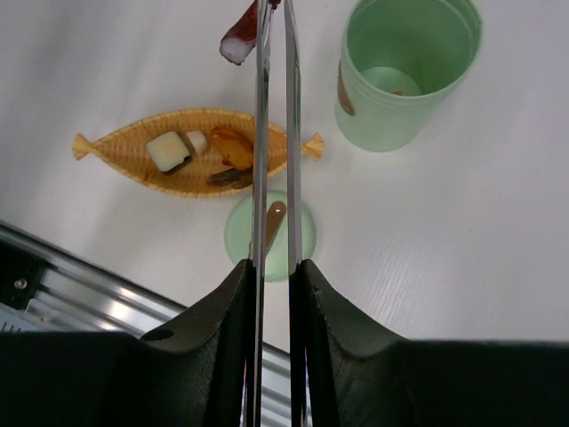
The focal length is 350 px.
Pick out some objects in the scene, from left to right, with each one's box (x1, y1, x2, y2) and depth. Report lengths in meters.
- boat-shaped wicker basket: [72, 109, 324, 197], 0.422 m
- small white piece: [146, 132, 191, 173], 0.409 m
- small white piece: [186, 131, 208, 155], 0.407 m
- dark brown piece: [206, 168, 252, 189], 0.401 m
- orange toy food: [211, 127, 253, 171], 0.396 m
- red sausage-shaped object: [220, 0, 280, 65], 0.223 m
- light green lid: [224, 191, 316, 282], 0.406 m
- green plastic container: [335, 0, 482, 152], 0.386 m

